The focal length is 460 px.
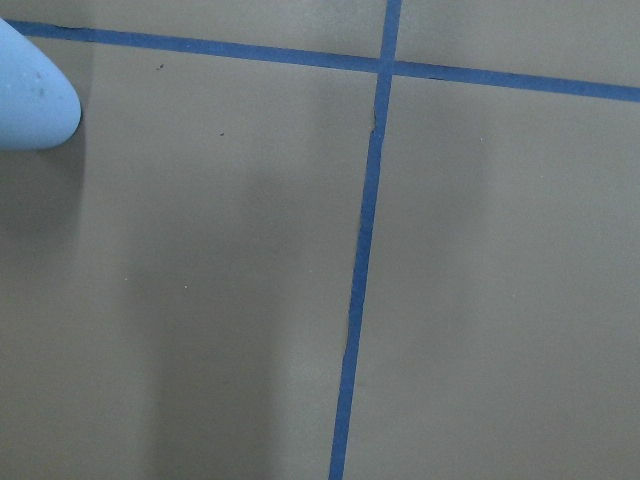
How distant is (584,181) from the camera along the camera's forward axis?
0.328m

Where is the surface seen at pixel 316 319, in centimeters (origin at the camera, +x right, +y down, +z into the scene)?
(-0.3, 5.8, 33.3)

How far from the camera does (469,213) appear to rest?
33.0cm

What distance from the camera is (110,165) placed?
1.094 feet

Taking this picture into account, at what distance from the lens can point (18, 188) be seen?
1.099ft

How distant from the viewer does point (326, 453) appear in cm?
33.5

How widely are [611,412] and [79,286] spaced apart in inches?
15.53

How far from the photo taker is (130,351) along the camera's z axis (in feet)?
1.103

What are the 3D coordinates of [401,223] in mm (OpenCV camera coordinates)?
(57, -11, 331)

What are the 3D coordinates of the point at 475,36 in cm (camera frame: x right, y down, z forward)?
(10.9, -14.3, 32.7)

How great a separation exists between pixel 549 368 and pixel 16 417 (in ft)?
1.279

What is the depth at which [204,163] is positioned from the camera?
0.332 metres

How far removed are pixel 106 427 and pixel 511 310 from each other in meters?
0.306

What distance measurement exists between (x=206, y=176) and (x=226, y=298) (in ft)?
0.292

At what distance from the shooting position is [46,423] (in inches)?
13.33

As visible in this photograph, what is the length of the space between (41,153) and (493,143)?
32.5cm

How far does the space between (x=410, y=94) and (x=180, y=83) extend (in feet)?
0.540

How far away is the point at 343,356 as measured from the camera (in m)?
0.334
